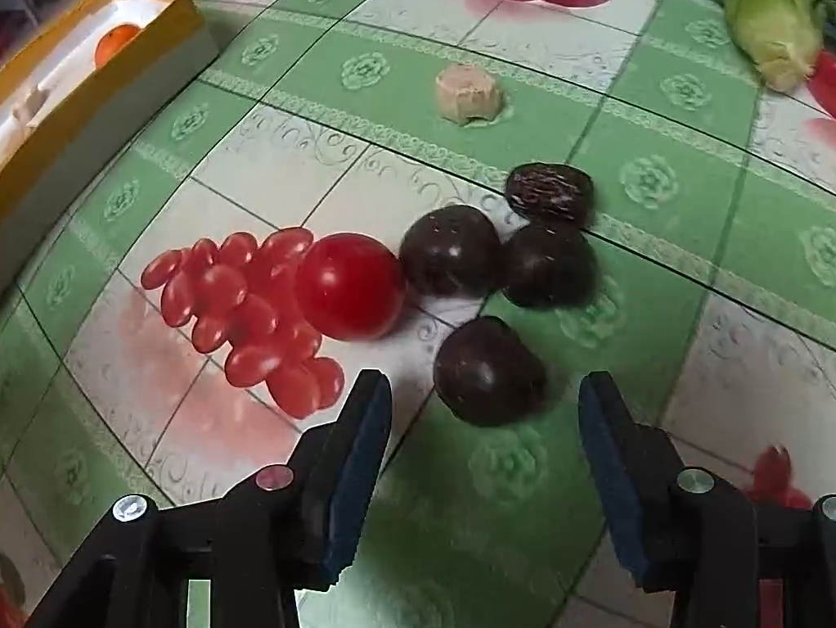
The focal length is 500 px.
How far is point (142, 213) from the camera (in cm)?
17.5
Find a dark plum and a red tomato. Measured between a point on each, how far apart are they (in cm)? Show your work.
Dark plum: pixel (490, 383), depth ≈ 11.2 cm
Red tomato: pixel (349, 285), depth ≈ 11.9 cm
Difference across the image ≈ 4.0 cm
Depth difference = 11.9 - 11.2 = 0.7 cm
Total distance = √(difference across the image² + depth difference²) = √(4.0² + 0.7²) = 4.1 cm
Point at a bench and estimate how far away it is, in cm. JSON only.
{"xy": [770, 281], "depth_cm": 13.9}
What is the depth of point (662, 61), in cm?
19.0
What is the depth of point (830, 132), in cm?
16.7
